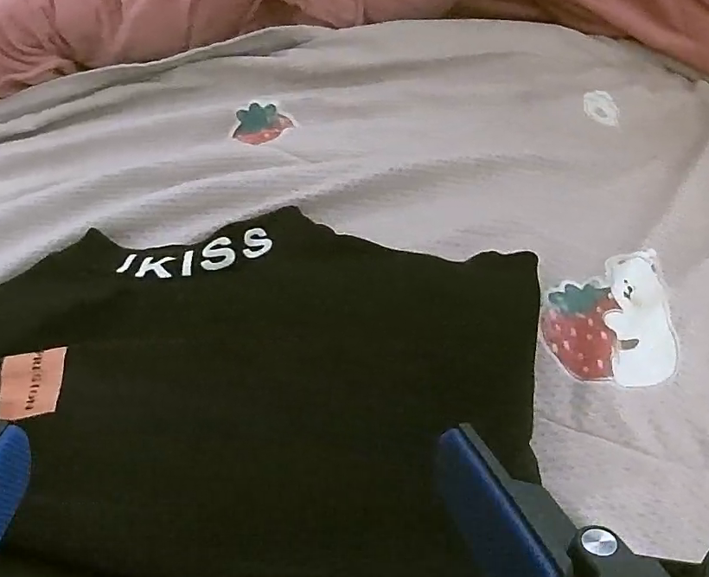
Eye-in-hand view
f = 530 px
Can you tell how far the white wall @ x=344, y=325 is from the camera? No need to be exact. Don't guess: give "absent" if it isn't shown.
absent
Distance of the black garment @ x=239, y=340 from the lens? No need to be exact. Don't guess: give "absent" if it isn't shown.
roughly 25 cm
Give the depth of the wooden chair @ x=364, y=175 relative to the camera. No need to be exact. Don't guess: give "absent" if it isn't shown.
absent
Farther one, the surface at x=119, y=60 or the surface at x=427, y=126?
the surface at x=119, y=60
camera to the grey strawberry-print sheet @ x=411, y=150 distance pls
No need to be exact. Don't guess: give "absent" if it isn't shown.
roughly 36 cm
